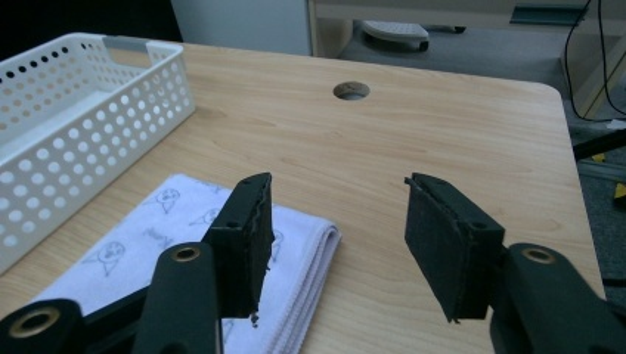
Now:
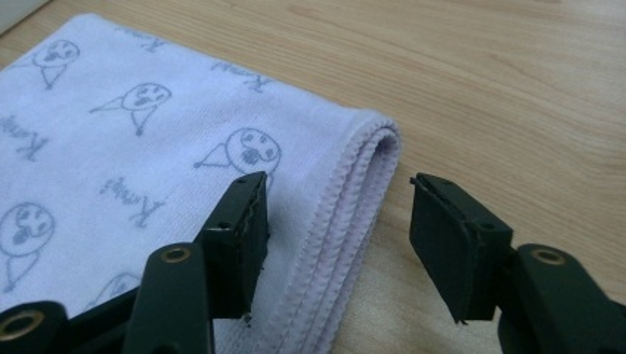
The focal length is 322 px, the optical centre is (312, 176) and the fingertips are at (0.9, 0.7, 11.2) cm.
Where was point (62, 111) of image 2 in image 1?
[176, 225]
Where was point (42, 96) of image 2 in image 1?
[164, 217]
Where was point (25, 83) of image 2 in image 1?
[155, 211]
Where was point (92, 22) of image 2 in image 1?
[183, 178]
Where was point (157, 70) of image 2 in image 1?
[219, 202]
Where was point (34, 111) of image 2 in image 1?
[162, 225]
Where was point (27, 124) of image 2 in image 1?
[160, 232]
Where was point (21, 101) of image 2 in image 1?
[154, 220]
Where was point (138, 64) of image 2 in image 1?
[209, 199]
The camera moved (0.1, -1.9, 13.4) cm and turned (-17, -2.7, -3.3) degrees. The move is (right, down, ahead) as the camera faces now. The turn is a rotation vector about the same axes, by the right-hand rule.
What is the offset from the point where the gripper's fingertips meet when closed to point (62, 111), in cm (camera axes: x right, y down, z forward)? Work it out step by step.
Same point in image 1: (176, 225)
Lens distortion: small
With the camera's turn undone = (176, 225) rotated by (17, 2.7, 3.3) degrees = (193, 121)
Disparity in x = 193 - 62 = 131 px
Pixels from centre = 193 - 312 = -119 px
Depth = (focal length × move right - pixels from centre × move ahead) / disparity = (322 × 0.1 - (-119) × 13.4) / 131 = (32.2 - (-1594.6)) / 131 = 1626.8 / 131 = 12.4 cm
Right of the camera = (x - centre x) × depth / focal length = (62 - 312) × 12.4 / 322 = -9.6 cm
Down from the camera = (y - centre y) × depth / focal length = (111 - 176) × 12.4 / 322 = -2.5 cm
From the fingertips = (right, down, depth) - fingertips = (-9.6, -2.5, 12.4) - (0.9, 0.7, 11.2) = (-10.5, -3.2, 1.2) cm
Between the fingers? no
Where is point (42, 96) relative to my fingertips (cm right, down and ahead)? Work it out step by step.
Same point in image 1: (164, 217)
Lens distortion: small
With the camera's turn undone = (164, 217) rotated by (17, 2.7, 3.3) degrees = (181, 113)
Disparity in x = 181 - 42 = 139 px
Pixels from centre = 181 - 312 = -131 px
Depth = (focal length × move right - pixels from centre × move ahead) / disparity = (322 × 0.1 - (-131) × 13.4) / 139 = (32.2 - (-1755.4)) / 139 = 1787.6 / 139 = 12.9 cm
Right of the camera = (x - centre x) × depth / focal length = (42 - 312) × 12.9 / 322 = -10.8 cm
Down from the camera = (y - centre y) × depth / focal length = (96 - 176) × 12.9 / 322 = -3.2 cm
From the fingertips = (right, down, depth) - fingertips = (-10.8, -3.2, 12.9) - (0.9, 0.7, 11.2) = (-11.7, -3.9, 1.7) cm
Between the fingers? no
